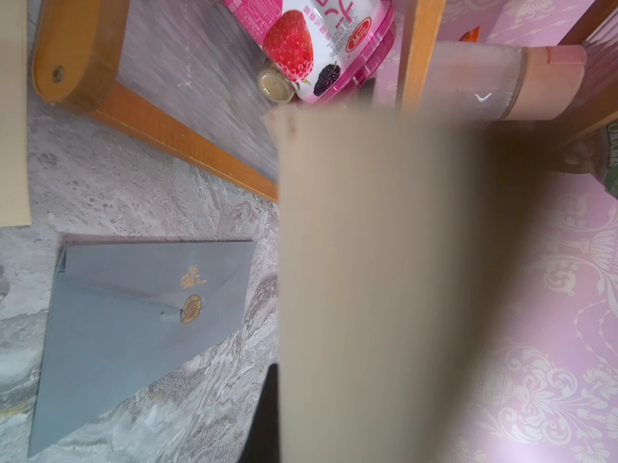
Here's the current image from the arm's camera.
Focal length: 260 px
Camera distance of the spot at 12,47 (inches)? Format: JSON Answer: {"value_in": 3.7}
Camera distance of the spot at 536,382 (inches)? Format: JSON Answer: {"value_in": 21.2}
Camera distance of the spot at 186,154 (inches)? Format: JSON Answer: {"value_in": 6.5}
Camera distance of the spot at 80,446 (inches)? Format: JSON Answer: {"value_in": 6.0}
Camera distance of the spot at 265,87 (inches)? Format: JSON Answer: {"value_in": 9.9}
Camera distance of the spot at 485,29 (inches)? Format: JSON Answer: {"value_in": 14.3}
